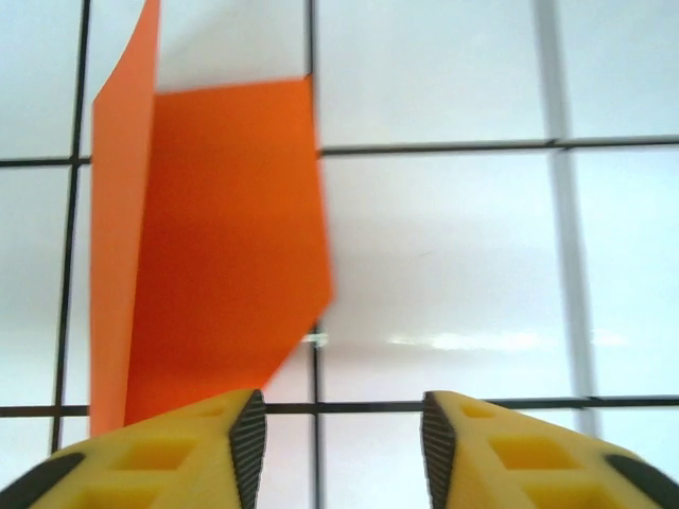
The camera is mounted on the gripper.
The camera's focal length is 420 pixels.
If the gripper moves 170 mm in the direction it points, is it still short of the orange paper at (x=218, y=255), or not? Nope.
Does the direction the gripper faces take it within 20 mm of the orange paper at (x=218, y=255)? Nope.
